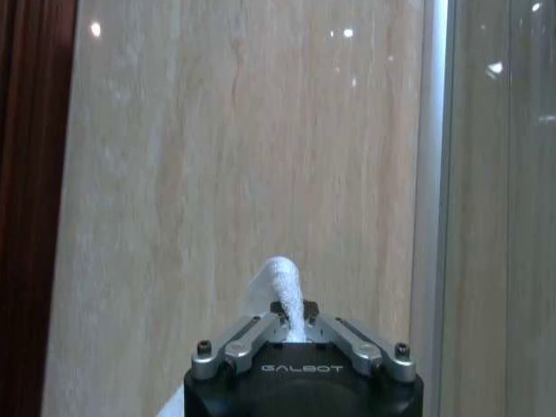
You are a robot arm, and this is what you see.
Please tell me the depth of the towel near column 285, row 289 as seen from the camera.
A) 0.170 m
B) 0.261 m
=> A
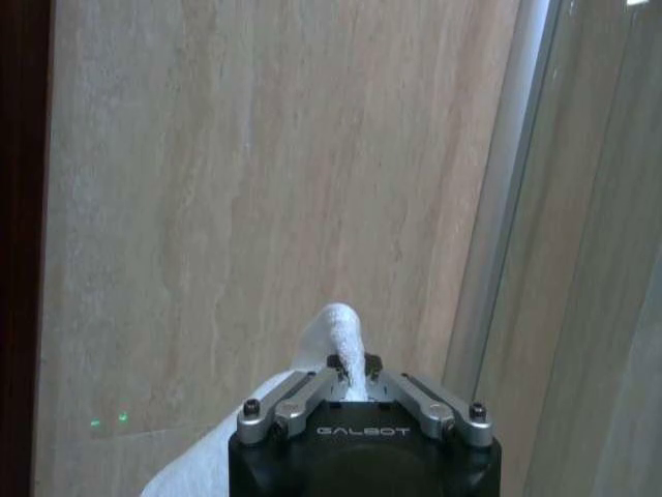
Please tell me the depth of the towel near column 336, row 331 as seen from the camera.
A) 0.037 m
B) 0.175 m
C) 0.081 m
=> B
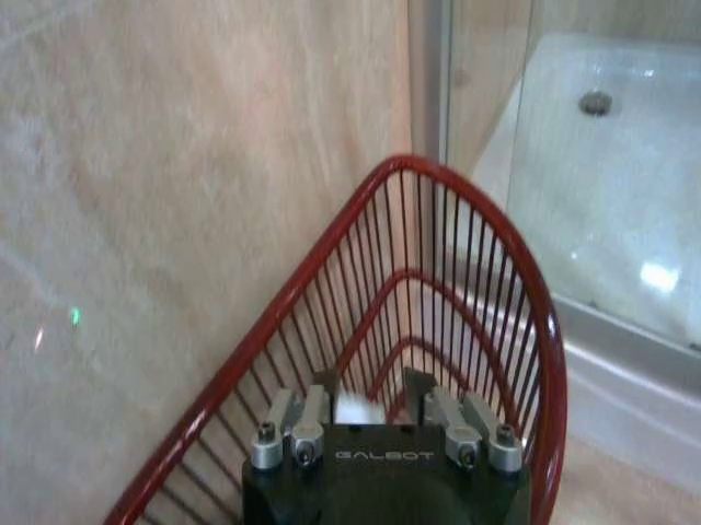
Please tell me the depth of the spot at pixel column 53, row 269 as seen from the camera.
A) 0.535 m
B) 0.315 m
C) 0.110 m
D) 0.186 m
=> D
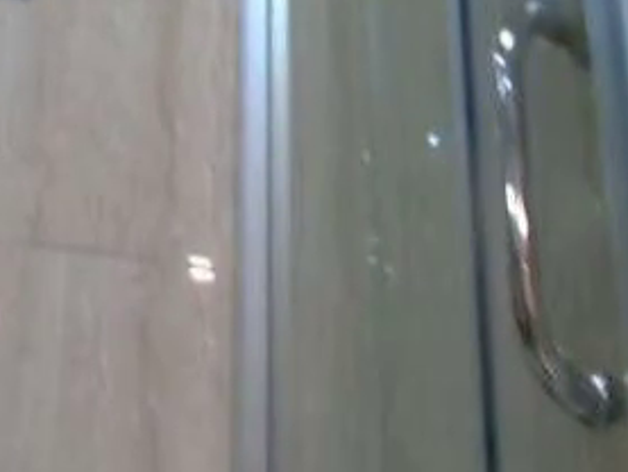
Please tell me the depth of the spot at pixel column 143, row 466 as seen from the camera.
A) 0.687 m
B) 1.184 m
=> A
